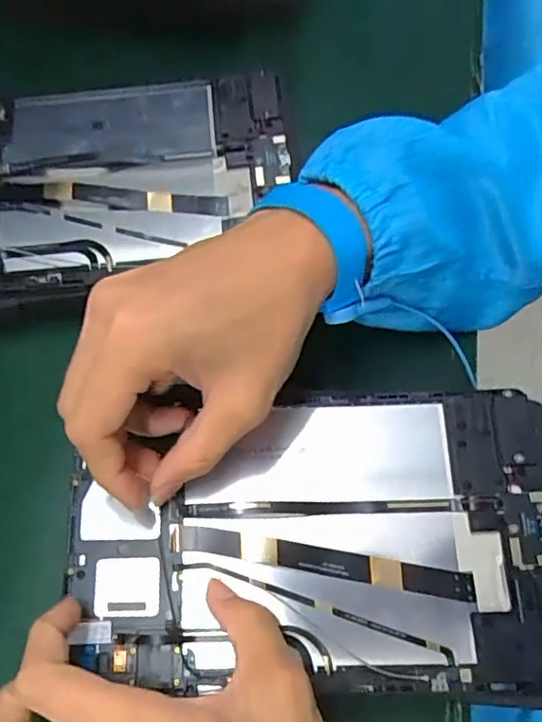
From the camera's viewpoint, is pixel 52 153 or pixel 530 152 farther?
pixel 52 153

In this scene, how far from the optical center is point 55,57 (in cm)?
49.8

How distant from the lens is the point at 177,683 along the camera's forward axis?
238mm

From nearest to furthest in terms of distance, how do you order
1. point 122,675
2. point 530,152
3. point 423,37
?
point 122,675
point 530,152
point 423,37

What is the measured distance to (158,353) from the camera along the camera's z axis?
22.2 cm

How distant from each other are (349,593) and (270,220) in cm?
17.8

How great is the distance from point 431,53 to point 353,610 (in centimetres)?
99.6

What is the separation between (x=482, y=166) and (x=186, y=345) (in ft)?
0.552

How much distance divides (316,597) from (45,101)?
14.14 inches

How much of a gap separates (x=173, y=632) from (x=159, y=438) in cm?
9.6

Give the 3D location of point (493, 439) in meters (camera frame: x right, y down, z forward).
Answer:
(0.113, 0.045, 0.299)

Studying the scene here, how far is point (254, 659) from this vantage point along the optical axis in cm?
21.6

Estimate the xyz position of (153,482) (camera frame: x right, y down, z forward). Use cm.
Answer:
(-5.8, 6.2, 26.4)

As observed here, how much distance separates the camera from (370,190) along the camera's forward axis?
276mm

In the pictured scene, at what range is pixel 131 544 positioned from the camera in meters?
0.270

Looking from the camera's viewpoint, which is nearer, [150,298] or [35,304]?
[150,298]

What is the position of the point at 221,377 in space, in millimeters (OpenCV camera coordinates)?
(-23, 11, 246)

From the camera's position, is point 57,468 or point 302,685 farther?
point 57,468

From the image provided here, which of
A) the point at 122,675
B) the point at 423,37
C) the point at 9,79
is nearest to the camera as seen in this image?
the point at 122,675

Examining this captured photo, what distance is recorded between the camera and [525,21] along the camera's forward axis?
78.8cm

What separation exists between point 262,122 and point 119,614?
1.009 ft

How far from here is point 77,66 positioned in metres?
0.506

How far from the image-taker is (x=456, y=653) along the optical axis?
0.816 ft
